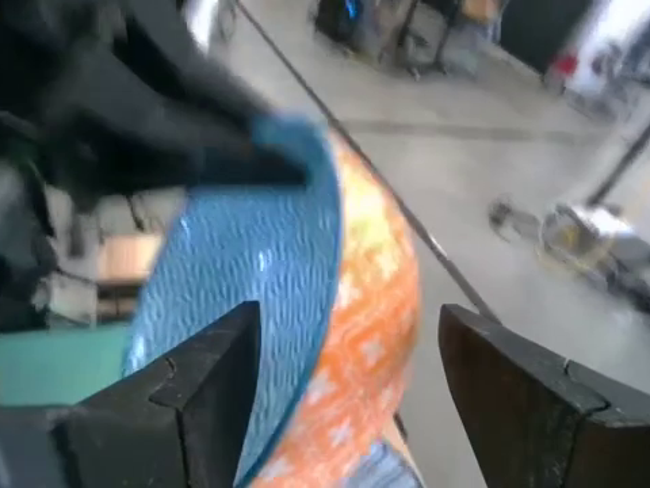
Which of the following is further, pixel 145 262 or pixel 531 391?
pixel 145 262

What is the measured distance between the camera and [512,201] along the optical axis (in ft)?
9.171

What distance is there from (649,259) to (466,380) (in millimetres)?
2953

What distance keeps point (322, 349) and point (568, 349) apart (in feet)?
6.955

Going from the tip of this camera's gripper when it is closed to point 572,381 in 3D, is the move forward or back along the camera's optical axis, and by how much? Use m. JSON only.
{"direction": "back", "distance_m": 0.043}

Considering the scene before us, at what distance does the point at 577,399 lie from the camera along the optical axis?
0.203 ft

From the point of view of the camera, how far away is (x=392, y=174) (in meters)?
2.640

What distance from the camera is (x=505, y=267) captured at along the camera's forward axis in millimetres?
2231

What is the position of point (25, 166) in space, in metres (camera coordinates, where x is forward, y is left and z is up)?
(0.122, 0.086, 0.022)

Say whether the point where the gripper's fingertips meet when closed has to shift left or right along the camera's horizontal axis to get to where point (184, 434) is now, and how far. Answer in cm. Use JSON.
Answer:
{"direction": "left", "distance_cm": 2.6}

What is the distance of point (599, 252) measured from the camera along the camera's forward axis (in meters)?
2.496

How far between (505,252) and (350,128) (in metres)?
1.293

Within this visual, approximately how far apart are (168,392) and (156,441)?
1.2 cm

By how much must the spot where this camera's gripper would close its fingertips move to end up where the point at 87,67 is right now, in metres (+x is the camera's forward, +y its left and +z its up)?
(0.007, 0.071, 0.067)

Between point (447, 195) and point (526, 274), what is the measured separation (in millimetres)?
652

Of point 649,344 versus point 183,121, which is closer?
point 183,121

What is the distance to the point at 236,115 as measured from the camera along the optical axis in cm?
14.2

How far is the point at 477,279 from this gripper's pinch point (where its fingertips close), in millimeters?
2101

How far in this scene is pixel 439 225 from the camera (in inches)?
92.62

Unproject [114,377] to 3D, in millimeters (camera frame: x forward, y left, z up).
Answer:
(503, 248, -157)

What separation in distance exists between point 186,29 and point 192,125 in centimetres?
3.4

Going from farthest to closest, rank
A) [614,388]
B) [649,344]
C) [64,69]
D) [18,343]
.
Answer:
[649,344] → [18,343] → [64,69] → [614,388]

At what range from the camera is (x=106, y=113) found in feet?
0.396

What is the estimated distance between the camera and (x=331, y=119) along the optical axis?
9.822 feet

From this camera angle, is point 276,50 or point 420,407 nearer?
point 420,407

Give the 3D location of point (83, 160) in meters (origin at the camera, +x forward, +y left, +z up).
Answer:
(0.132, 0.074, 0.026)

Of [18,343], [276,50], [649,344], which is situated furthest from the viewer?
[276,50]
